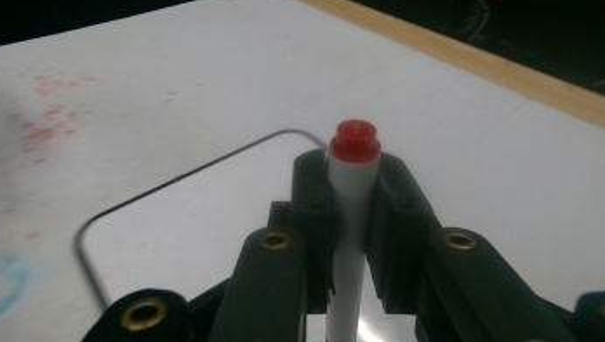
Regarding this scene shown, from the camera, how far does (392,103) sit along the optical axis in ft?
1.03

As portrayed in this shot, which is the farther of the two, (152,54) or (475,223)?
(152,54)

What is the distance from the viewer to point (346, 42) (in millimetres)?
400

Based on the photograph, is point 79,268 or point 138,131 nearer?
point 79,268

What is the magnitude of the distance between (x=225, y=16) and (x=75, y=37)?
0.526 feet

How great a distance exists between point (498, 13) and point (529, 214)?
5.753 ft

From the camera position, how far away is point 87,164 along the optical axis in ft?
0.84

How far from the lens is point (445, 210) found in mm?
225

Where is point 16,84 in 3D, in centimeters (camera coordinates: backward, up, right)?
(-33.2, 7.5, -24.7)

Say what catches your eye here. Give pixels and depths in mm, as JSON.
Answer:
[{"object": "marker", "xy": [352, 250], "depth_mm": 96}]

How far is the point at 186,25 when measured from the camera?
431mm

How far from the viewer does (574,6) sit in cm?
136.5

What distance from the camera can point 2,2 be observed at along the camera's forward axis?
510mm

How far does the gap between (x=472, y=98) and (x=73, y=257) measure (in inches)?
12.24

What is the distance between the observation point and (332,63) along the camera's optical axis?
0.36 m

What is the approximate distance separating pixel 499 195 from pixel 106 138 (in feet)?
0.89

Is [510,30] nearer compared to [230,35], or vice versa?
[230,35]

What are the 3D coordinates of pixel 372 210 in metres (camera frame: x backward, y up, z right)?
(-0.091, -0.010, 0.017)
